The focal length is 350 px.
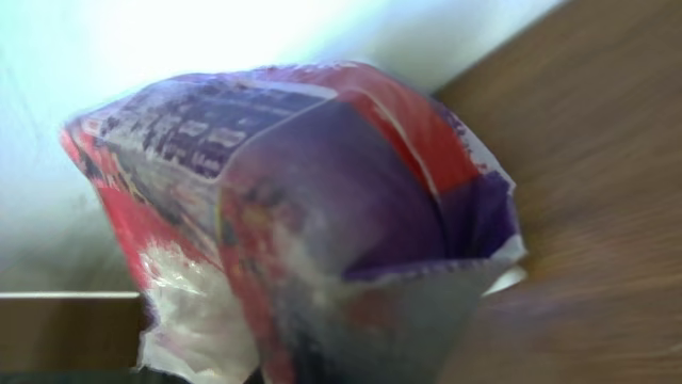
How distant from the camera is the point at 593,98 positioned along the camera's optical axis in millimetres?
167

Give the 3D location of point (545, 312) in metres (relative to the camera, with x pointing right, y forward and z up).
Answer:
(0.099, 0.165, -0.058)

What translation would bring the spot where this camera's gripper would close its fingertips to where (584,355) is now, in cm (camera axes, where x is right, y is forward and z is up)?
(10.8, 5.5, -3.7)

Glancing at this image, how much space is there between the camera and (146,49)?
199 millimetres

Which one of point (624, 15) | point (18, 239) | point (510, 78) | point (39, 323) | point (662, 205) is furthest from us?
point (39, 323)

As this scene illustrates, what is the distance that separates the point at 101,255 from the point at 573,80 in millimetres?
617

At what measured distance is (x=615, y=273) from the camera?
0.482 ft

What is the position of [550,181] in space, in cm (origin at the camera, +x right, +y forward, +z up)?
(10.8, 17.4, 0.4)

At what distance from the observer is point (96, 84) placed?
0.218 meters

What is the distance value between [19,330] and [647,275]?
38.37 inches

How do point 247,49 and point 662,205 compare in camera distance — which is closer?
point 662,205

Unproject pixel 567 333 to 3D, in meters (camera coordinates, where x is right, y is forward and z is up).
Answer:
(0.104, 0.156, -0.065)

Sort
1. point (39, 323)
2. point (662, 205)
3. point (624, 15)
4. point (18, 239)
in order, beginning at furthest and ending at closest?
point (39, 323)
point (18, 239)
point (624, 15)
point (662, 205)

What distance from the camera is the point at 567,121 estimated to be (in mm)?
173

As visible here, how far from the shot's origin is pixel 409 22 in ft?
0.660

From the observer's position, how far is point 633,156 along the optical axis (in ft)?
0.493

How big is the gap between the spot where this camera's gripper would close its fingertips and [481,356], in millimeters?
129

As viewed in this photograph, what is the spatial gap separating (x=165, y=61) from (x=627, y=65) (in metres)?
0.244

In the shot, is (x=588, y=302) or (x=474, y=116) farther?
(x=474, y=116)

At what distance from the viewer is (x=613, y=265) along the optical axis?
0.148 m

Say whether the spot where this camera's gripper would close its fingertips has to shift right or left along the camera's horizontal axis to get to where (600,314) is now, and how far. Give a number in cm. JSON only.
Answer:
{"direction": "right", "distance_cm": 11.4}

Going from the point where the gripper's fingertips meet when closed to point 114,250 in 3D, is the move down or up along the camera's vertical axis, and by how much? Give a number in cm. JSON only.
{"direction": "down", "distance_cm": 5.4}

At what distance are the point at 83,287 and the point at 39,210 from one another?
0.429 m

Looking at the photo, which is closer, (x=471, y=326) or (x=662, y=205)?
(x=662, y=205)

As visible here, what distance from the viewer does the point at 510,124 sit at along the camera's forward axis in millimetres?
196

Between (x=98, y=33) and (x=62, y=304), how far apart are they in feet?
2.591

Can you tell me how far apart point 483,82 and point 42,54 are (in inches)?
10.23
